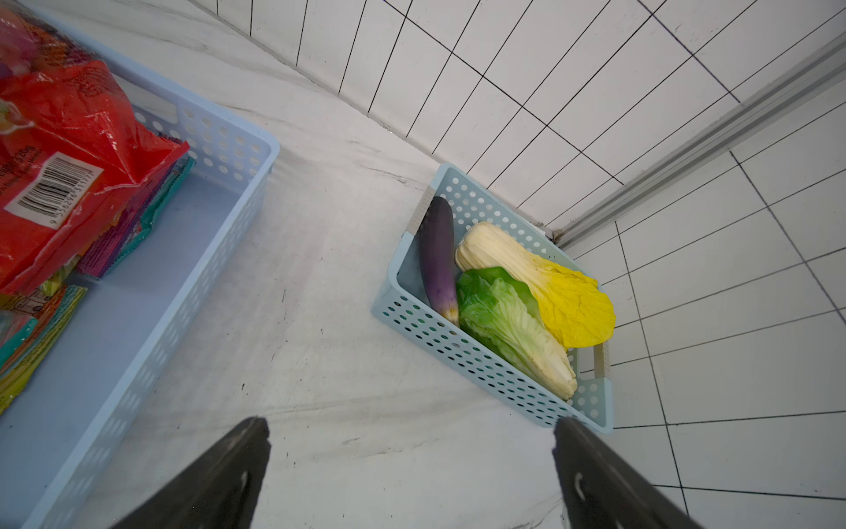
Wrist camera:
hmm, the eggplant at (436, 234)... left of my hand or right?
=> Right
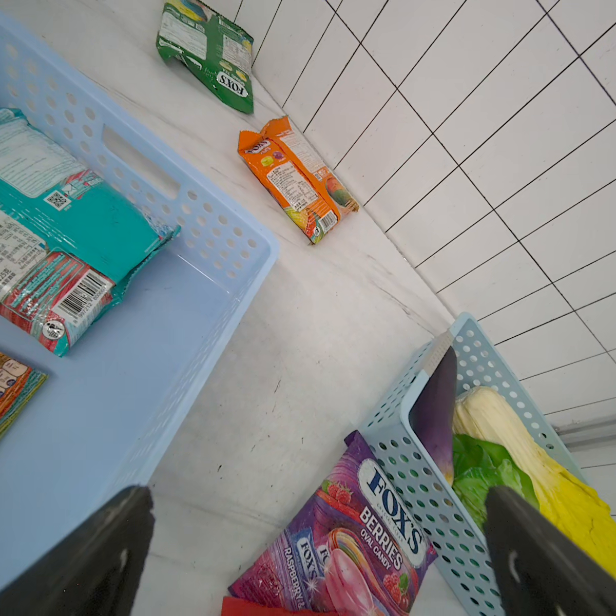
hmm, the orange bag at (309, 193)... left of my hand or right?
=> Left
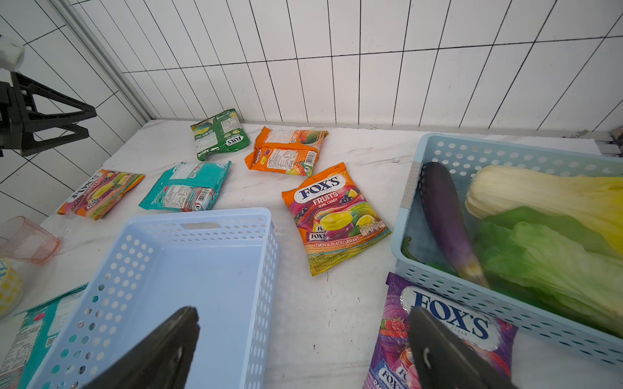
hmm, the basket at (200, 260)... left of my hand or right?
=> Left
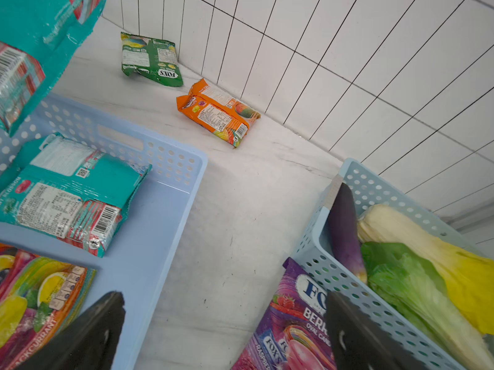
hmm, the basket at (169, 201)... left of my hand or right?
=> Left
